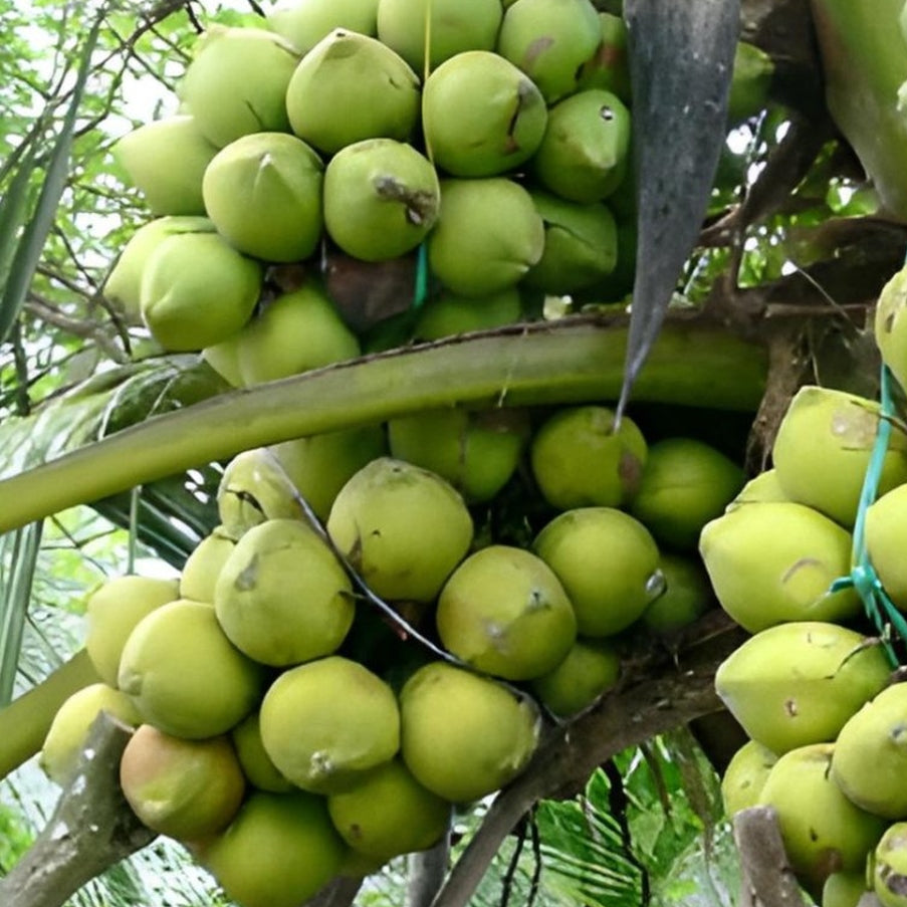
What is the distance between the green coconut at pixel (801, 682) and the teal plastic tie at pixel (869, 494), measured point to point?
0.25 metres
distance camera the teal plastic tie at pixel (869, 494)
2.87 metres
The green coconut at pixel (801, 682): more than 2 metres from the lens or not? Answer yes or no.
yes
